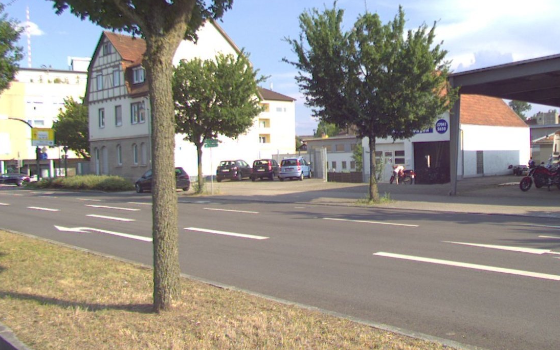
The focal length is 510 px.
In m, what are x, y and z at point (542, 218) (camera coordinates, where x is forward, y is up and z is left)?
(12.89, -1.15, -7.03)

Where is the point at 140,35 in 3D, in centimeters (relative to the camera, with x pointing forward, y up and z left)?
(539, 138, 138)

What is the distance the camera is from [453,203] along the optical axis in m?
17.7

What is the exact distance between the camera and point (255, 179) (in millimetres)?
36687

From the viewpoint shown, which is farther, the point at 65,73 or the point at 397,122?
the point at 65,73

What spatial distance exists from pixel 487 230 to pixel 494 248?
8.74 ft

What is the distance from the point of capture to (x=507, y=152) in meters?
34.9

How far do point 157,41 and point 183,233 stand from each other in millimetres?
8273

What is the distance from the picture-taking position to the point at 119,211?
2009cm

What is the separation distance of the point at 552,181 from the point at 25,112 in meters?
69.0

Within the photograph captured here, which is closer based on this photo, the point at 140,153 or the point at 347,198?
the point at 347,198

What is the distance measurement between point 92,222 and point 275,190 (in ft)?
50.2

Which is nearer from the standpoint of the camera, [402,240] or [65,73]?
[402,240]

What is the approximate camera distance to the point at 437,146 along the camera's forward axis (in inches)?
1410

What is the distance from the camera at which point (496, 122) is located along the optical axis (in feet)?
114

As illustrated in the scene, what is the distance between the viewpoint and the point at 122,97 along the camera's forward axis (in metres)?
41.0

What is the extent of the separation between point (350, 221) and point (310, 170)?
23875 mm

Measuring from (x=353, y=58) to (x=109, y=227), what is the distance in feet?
32.8

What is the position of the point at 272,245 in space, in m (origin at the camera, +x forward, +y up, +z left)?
(9.78, -1.29, 0.11)

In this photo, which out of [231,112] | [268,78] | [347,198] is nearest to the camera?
[347,198]

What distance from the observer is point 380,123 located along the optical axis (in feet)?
58.9

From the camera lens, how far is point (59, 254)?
8.78m

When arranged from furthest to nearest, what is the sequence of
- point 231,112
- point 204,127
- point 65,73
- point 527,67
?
point 65,73, point 204,127, point 231,112, point 527,67
